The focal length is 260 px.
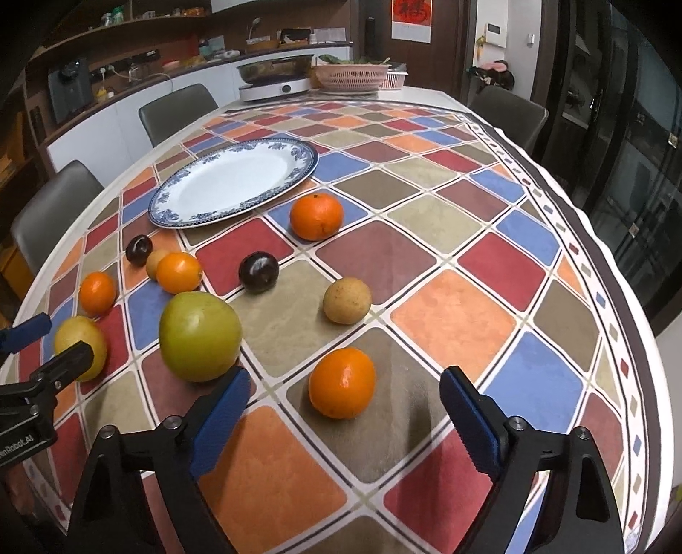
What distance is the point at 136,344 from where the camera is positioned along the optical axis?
0.145m

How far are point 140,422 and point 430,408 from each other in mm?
174

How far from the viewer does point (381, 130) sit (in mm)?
382

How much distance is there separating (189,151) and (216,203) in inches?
11.25

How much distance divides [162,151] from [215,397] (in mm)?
628

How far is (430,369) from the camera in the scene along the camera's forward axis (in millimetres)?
138

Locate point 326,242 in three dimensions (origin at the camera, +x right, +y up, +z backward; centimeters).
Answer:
(-1.5, 4.0, -20.1)

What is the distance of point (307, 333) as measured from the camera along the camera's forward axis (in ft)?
0.502

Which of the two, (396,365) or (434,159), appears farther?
(434,159)

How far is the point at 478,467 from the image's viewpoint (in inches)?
2.58

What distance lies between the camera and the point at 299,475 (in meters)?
0.103

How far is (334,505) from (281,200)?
0.249 meters

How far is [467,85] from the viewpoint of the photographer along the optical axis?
4.823 ft

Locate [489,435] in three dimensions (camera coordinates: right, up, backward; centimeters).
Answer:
(4.5, -4.4, -6.4)

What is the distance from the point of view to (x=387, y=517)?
0.292 ft

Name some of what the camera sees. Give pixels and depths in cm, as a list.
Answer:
- green apple [199, 336]: 10.6 cm
- blue-rimmed white plate [234, 183]: 26.9 cm

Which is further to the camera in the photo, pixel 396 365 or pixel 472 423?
pixel 396 365

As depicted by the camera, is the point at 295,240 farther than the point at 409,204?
No
